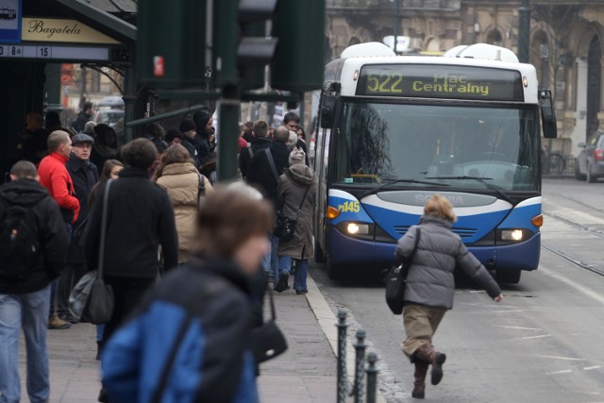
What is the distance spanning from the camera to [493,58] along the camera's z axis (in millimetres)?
34031

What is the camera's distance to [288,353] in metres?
20.7

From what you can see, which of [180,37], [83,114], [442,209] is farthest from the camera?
[83,114]

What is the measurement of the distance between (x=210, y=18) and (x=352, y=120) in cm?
2018

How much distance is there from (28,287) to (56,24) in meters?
8.14

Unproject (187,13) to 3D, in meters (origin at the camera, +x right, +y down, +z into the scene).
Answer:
(-0.46, -0.75, 10.45)

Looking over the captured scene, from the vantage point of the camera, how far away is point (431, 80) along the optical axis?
3077 centimetres

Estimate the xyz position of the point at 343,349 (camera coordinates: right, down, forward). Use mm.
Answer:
(240, 846, 14844)

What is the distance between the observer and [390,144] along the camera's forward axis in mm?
30453

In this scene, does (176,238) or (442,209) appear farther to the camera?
(442,209)

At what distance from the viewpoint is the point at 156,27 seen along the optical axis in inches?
411

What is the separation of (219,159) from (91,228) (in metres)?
4.59

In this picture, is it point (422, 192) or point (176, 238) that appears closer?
point (176, 238)

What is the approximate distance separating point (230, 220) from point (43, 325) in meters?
8.20

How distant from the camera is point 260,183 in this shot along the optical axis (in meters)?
28.4

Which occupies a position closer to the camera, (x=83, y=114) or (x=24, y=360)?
(x=24, y=360)

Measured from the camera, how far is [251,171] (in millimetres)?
28531

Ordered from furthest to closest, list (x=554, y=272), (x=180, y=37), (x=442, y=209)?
1. (x=554, y=272)
2. (x=442, y=209)
3. (x=180, y=37)

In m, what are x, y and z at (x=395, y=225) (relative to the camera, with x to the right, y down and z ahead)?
(1.08, 0.27, 29.94)

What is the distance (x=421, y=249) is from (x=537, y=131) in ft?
41.9

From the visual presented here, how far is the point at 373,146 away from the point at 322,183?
2.95m

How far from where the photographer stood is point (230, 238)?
22.9 ft

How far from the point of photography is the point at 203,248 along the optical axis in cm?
712
